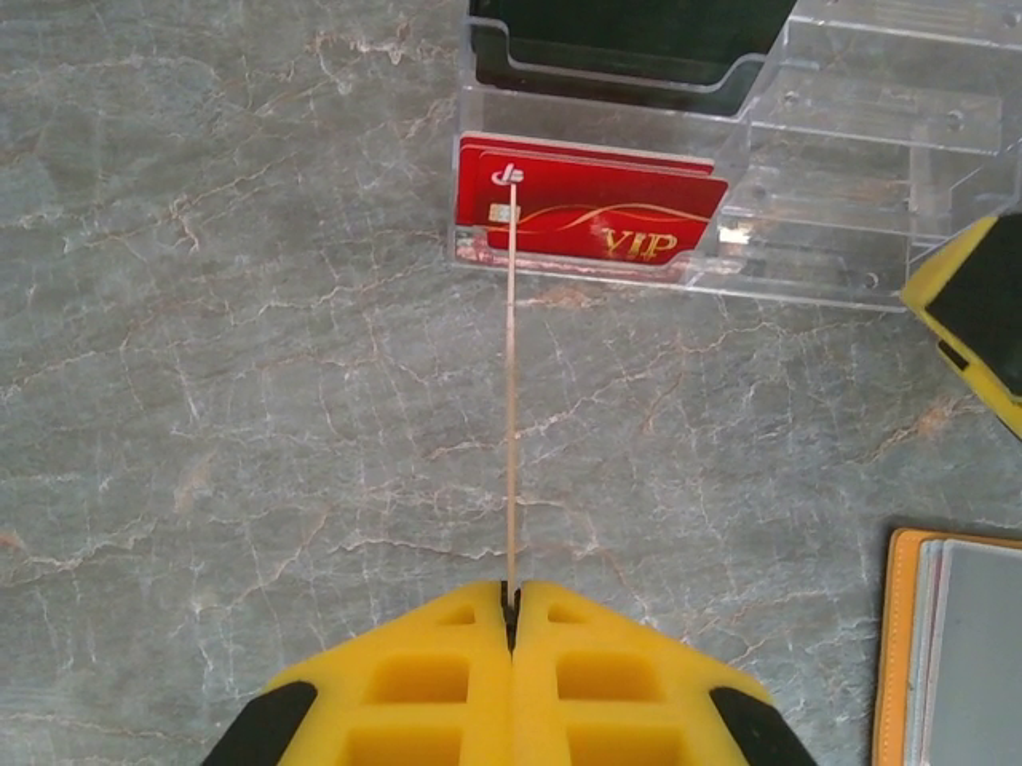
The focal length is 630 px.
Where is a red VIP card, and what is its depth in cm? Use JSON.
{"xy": [591, 203], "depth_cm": 22.1}
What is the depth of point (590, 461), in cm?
25.3
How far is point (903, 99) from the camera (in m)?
0.28
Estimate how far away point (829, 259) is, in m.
0.27
